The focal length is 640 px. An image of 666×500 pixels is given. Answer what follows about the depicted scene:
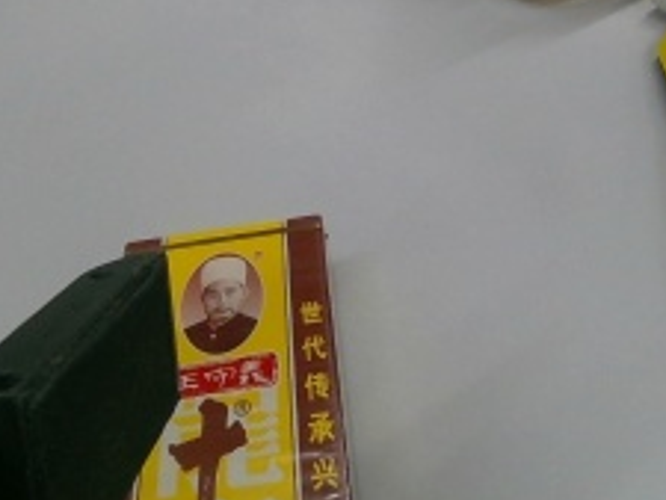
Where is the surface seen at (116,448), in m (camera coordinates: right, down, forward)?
(-0.026, 0.024, 0.078)

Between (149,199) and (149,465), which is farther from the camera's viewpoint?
(149,199)

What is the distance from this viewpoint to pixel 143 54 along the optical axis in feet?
0.991

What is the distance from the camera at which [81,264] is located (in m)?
0.222

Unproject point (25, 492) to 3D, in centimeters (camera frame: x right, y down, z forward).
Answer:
(-3.0, 2.4, 6.5)

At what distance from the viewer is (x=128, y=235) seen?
228 millimetres

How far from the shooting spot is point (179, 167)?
249 mm

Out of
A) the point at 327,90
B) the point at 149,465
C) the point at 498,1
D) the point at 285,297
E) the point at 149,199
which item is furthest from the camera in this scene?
the point at 498,1

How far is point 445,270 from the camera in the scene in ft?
0.663

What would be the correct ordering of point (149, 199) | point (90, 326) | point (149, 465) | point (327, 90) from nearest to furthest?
point (90, 326)
point (149, 465)
point (149, 199)
point (327, 90)

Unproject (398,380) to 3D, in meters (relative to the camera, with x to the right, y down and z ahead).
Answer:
(0.018, 0.036, 0.180)

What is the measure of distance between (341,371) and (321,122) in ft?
0.366

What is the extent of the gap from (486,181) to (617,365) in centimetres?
7.9

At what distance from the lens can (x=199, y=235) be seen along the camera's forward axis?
19.2 centimetres

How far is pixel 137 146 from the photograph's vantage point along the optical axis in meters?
0.259

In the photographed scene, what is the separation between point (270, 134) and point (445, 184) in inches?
2.90

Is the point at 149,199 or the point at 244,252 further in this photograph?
the point at 149,199

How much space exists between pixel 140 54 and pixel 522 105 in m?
0.175

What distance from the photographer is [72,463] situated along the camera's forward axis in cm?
6.9

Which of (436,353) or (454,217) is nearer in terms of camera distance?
(436,353)

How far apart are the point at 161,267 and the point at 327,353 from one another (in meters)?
0.077

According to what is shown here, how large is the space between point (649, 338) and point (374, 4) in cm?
20.7

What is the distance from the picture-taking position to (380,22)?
297 millimetres
